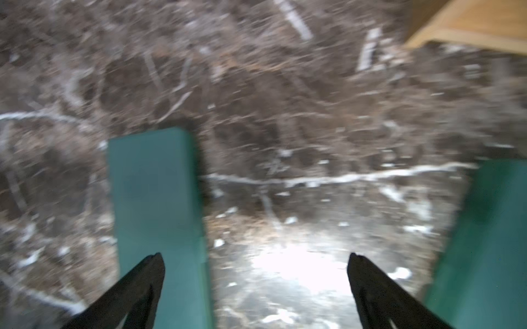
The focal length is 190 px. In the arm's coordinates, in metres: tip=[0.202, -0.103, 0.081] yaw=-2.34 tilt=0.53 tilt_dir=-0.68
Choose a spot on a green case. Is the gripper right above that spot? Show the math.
Green case: pixel (152, 158)
Spot straight below the gripper: (264, 224)
Offset right in the image ≈ -0.090 m
Offset up in the image ≈ 0.056 m
Image right, in the arm's axes = (cos(yaw), sin(yaw)) = (cos(-2.34), sin(-2.34)) = (-0.696, -0.718)
Image up, in the arm's axes = (-sin(yaw), cos(yaw)) = (0.718, -0.696)
Move = offset right · image right + offset up · image up = -0.090 · (-0.696, -0.718) + 0.056 · (0.718, -0.696) = (0.103, 0.026) m
New position = tip + move = (0.202, -0.103) + (0.103, 0.026) = (0.305, -0.077) m
Length of the move = √(0.103² + 0.026²) = 0.106 m
Lined up (within 0.02 m)? 0.106 ≥ 0.02, so no
